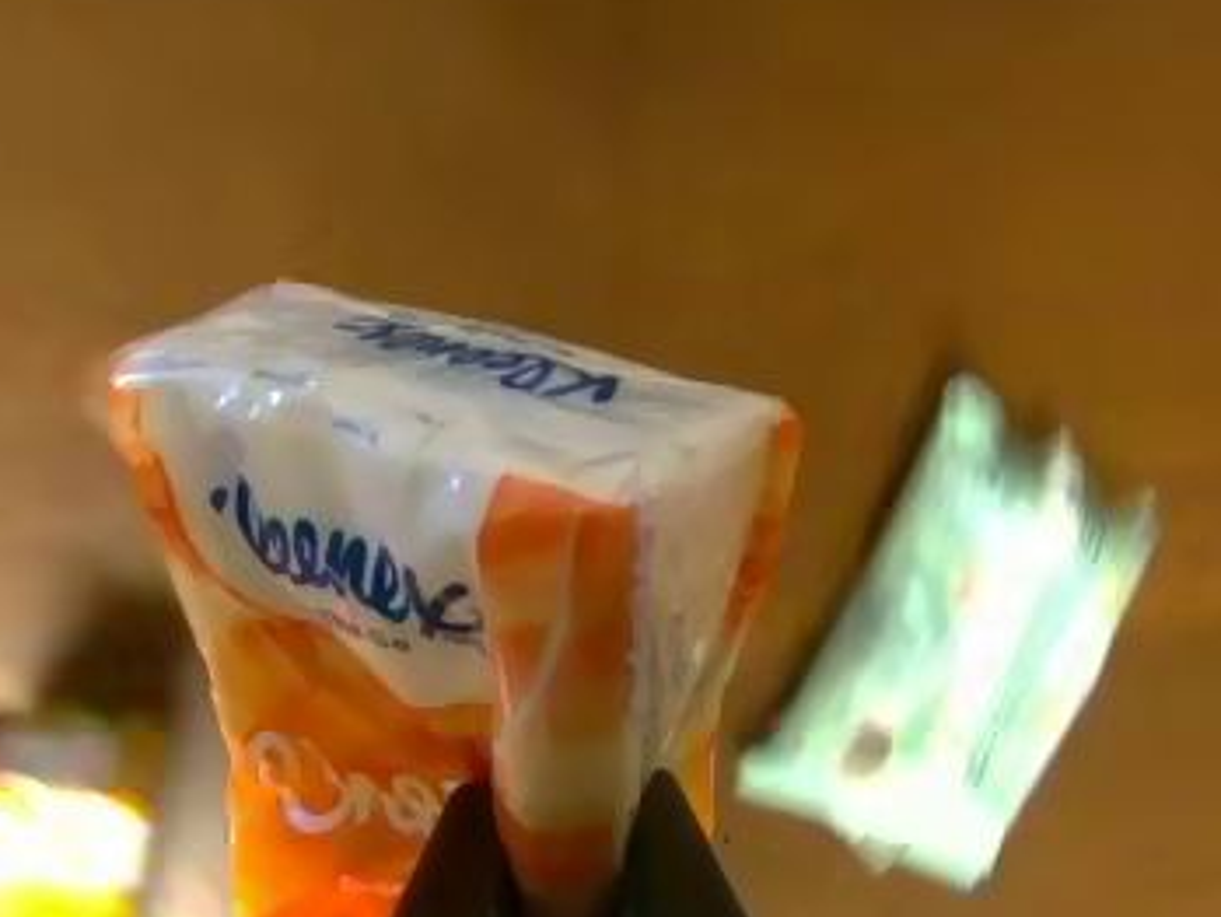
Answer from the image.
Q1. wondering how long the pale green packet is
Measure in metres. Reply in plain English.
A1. The longest side of the pale green packet is approximately 0.15 m.

